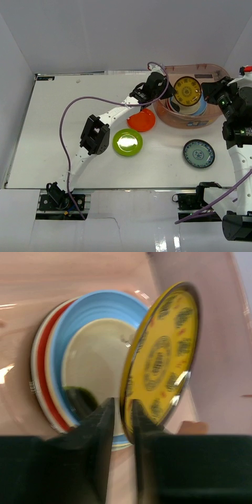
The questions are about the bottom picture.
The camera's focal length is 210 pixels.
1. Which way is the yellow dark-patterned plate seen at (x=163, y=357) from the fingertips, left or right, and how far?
right: 3.8 cm
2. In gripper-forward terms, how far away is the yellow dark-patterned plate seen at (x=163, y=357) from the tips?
6.6 cm
